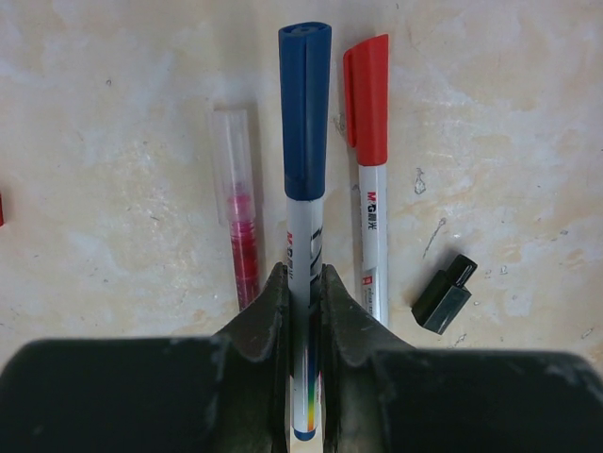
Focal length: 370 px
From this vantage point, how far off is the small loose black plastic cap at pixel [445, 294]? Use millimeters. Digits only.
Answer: 150
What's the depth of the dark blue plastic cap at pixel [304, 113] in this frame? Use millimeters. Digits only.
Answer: 83
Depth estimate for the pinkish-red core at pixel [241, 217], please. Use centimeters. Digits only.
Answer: 14.5
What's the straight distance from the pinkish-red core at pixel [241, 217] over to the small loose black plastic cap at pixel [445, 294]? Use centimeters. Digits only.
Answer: 8.8
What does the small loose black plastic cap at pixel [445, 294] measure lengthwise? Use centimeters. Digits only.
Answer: 3.3
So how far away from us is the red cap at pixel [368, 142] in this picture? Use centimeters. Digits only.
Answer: 12.8
